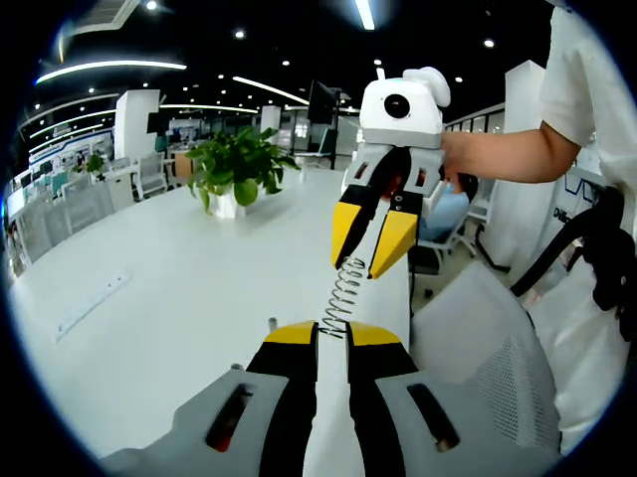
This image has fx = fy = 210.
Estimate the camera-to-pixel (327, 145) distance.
about 1.83 m
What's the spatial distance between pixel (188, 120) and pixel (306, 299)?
about 7.04 m
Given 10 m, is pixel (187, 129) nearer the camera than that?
yes
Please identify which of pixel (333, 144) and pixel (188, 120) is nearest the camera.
pixel (333, 144)
